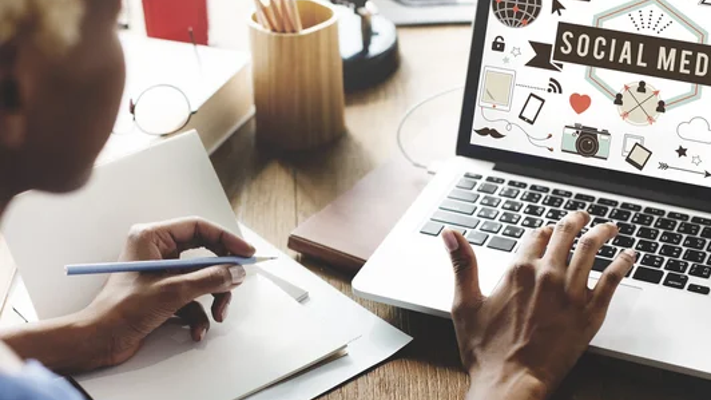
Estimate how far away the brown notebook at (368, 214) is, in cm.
99.9
